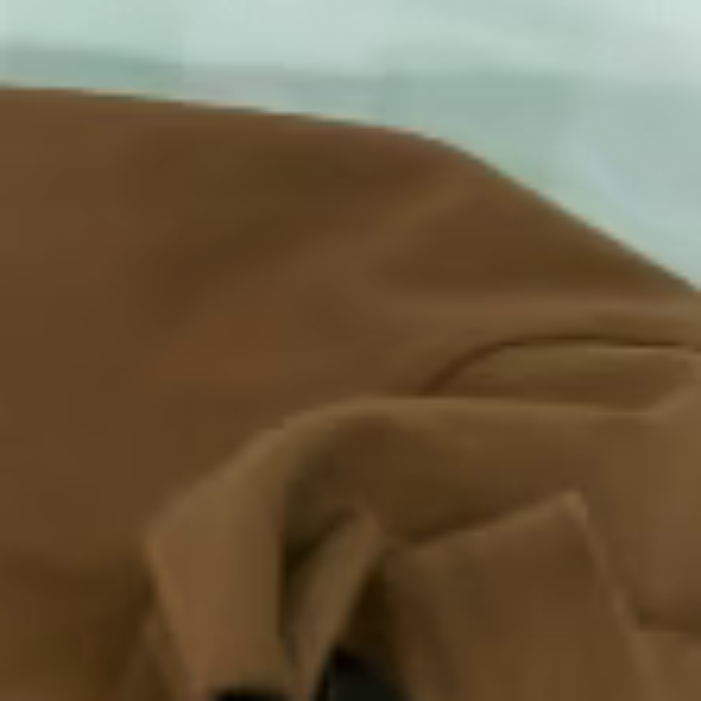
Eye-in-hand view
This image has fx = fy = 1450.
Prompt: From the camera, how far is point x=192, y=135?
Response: 26.2 centimetres

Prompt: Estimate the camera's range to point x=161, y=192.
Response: 26.0 centimetres

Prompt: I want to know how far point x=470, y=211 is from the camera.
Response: 25.4 centimetres

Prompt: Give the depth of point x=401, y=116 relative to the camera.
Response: 28.1 centimetres

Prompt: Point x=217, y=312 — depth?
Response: 25.6 centimetres

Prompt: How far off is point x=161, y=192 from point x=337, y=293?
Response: 3.8 centimetres

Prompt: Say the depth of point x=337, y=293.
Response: 25.3 centimetres

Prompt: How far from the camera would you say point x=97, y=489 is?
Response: 25.6 centimetres

